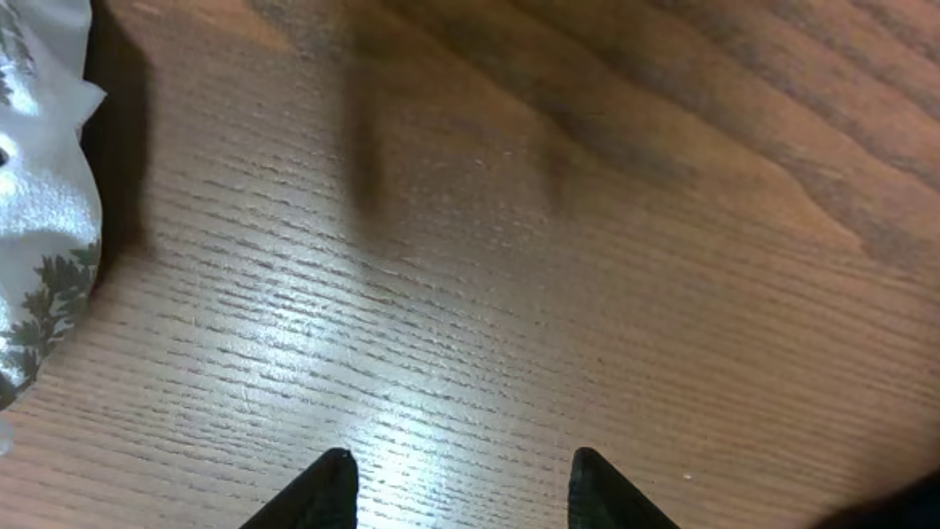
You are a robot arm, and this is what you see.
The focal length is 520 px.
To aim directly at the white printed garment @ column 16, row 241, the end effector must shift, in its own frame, up.
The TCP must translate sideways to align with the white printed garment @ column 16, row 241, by 8.0 centimeters left.
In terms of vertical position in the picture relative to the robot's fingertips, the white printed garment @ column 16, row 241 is further up.
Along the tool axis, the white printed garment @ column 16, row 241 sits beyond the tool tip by 1.8 centimeters.
